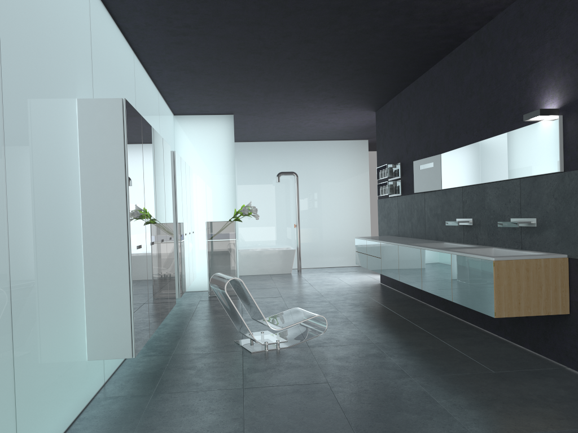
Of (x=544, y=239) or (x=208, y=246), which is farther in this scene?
(x=208, y=246)

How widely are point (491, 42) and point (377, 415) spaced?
180 inches

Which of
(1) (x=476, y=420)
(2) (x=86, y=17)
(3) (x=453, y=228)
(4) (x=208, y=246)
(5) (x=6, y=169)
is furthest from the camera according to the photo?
(4) (x=208, y=246)

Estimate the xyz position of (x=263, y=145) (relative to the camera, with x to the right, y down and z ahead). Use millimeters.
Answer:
(-735, -2408, 14637)

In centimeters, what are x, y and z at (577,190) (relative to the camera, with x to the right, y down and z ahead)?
(260, -33, 451)

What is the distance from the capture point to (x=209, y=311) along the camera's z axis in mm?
8341

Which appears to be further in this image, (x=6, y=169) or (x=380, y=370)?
(x=380, y=370)

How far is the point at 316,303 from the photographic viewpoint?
8.81m

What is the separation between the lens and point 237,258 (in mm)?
10798

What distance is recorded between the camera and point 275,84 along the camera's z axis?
848 centimetres

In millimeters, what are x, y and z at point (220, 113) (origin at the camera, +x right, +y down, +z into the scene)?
(-1442, -2427, 10608)

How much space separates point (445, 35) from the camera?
21.0ft

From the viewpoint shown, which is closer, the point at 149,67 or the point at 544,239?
the point at 544,239

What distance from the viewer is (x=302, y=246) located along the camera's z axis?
14.8m

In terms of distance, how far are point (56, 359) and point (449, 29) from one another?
5629 mm

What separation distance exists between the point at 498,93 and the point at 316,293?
533 centimetres

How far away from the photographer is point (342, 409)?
3.91 metres

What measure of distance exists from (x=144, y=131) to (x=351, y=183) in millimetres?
10425

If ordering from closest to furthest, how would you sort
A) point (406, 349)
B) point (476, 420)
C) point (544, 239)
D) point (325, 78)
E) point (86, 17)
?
point (476, 420)
point (86, 17)
point (544, 239)
point (406, 349)
point (325, 78)

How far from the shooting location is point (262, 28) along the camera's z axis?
19.6ft

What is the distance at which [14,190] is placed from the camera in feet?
9.79

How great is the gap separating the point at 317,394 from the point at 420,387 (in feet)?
2.98

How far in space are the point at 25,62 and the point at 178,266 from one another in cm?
466
